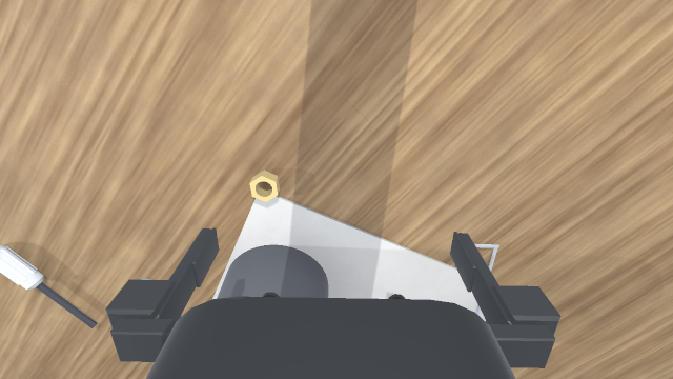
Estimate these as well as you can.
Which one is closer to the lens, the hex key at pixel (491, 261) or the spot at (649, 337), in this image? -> hex key at pixel (491, 261)
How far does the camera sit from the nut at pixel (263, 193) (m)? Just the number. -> 0.274
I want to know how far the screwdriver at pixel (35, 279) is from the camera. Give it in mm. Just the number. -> 309
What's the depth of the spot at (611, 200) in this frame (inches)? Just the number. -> 11.3
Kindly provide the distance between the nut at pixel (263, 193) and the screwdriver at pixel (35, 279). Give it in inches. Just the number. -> 8.5
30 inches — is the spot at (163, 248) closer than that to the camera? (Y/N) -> Y
